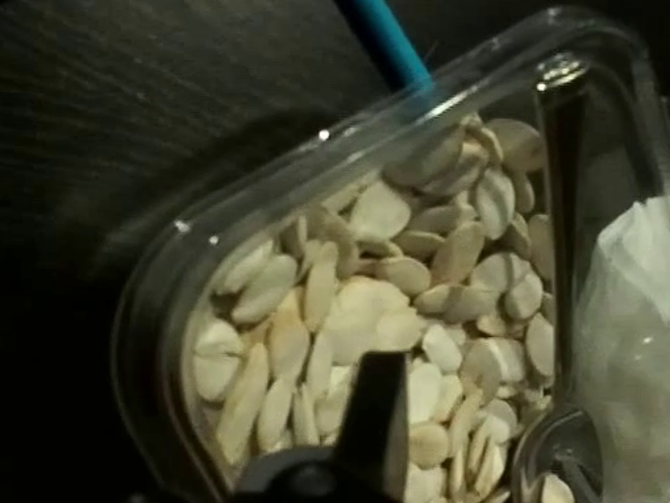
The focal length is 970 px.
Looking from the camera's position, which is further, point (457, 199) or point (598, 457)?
point (598, 457)

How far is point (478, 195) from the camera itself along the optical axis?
9.56 inches

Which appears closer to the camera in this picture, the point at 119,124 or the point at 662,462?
the point at 119,124

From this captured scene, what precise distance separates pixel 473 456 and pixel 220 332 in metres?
0.096

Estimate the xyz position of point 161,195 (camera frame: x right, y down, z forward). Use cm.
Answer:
(-3.9, -1.3, 23.0)

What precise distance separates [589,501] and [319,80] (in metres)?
0.149

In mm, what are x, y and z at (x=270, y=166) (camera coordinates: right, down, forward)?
(-15, -20, 239)

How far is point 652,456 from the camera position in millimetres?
279

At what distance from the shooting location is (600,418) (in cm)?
28.3

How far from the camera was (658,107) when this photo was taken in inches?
8.95

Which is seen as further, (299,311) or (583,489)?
(583,489)

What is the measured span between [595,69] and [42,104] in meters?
0.118

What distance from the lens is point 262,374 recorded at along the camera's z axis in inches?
7.70

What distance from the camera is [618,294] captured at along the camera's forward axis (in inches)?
10.80

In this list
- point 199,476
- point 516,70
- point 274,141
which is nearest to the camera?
point 199,476

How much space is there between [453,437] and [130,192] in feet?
0.327

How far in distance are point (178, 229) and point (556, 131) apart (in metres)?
0.084

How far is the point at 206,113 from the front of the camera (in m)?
0.233

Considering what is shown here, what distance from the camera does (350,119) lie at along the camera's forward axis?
252 millimetres

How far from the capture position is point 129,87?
22.3 cm

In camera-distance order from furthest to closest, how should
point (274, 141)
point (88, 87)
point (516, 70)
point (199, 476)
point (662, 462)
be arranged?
point (662, 462) > point (274, 141) > point (88, 87) > point (516, 70) > point (199, 476)

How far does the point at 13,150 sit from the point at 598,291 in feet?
0.531

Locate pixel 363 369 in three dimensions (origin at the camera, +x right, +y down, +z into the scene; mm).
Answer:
(5, 18, 148)
